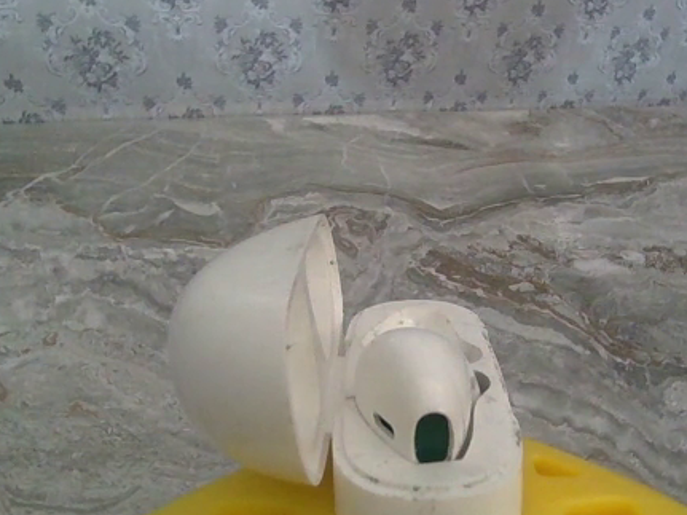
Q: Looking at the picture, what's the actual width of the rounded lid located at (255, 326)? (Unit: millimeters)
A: Around 18 mm.
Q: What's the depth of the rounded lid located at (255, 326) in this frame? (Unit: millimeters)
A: Around 61 mm.
